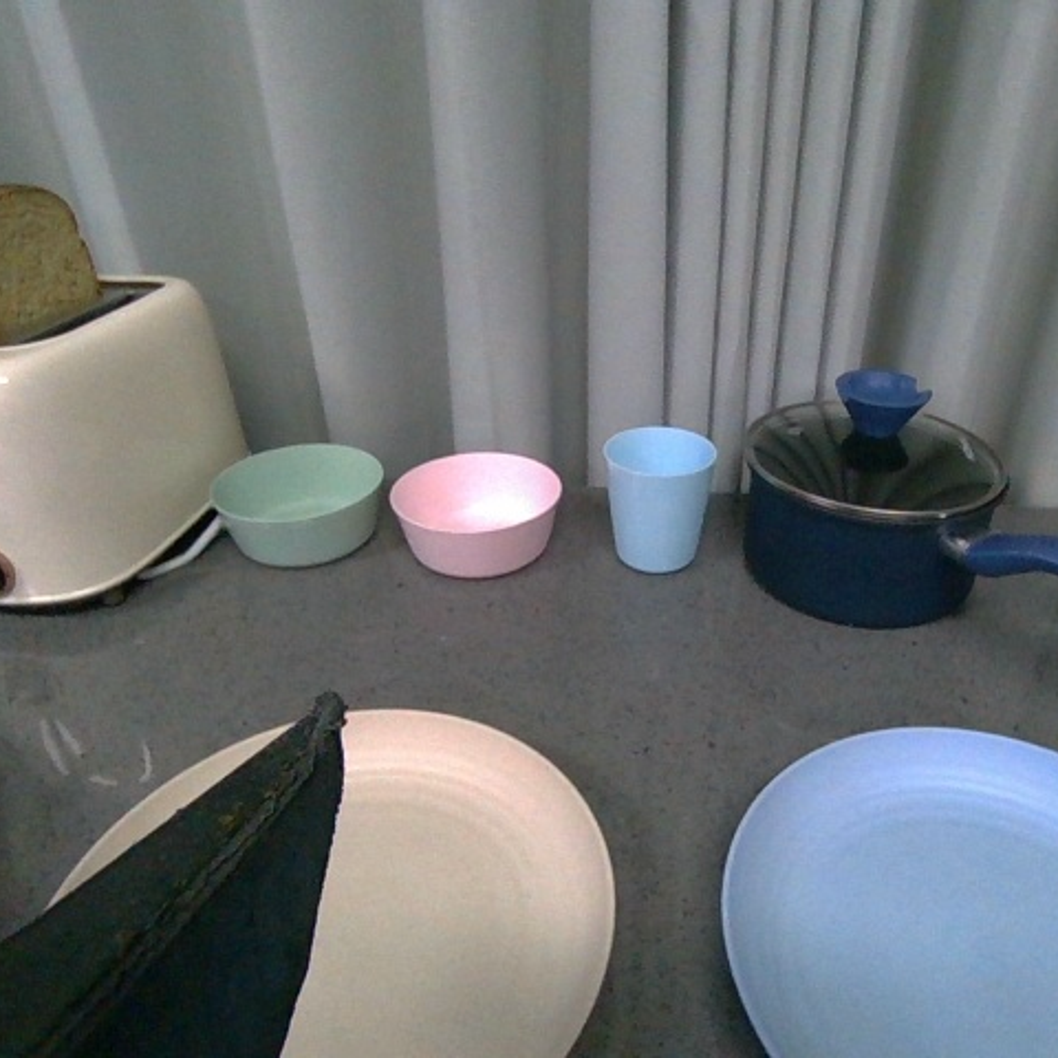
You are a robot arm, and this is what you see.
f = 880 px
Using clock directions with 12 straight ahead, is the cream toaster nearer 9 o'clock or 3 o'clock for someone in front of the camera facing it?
3 o'clock
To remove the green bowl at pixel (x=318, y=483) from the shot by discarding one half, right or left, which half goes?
Left
